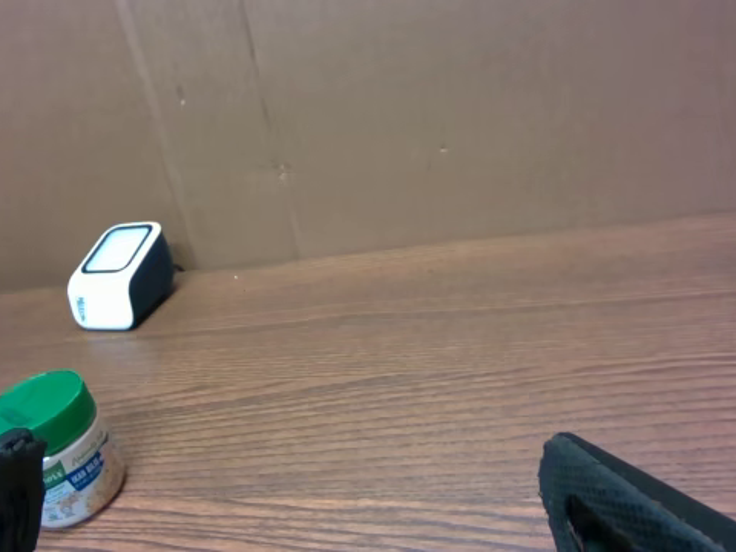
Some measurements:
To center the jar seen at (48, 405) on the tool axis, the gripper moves 0.163 m to the left and 0.135 m down.
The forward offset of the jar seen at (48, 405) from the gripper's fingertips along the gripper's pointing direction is 0.177 m.
